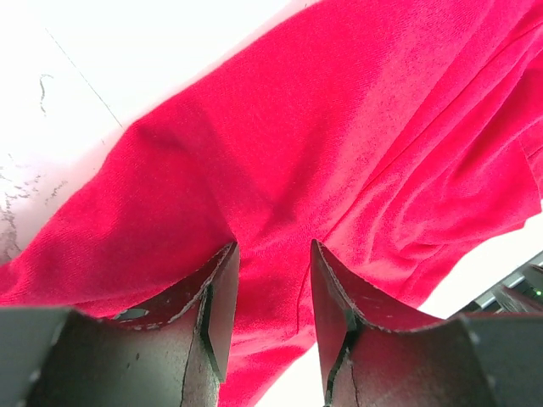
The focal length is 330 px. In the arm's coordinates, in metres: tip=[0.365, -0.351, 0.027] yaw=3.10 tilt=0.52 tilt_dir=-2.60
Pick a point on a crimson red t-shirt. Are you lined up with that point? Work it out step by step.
Crimson red t-shirt: pixel (374, 131)
Where the gripper would land: (269, 242)
Error right in the image ≈ 0.048 m
Error up in the image ≈ 0.046 m
Image right, in the arm's axes = (cos(yaw), sin(yaw)) = (cos(3.10), sin(3.10)) = (-0.999, 0.042)
Image up, in the arm's axes = (-sin(yaw), cos(yaw)) = (-0.042, -0.999)
Move = error right × image right + error up × image up = 0.048 × (-0.999, 0.042) + 0.046 × (-0.042, -0.999) = (-0.050, -0.044) m
Target = tip + move = (0.365, -0.351) + (-0.050, -0.044) = (0.315, -0.395) m
Length of the move = √((-0.050)² + (-0.044)²) = 0.067 m
Lined up (within 0.02 m)? 0.067 ≥ 0.02, so no
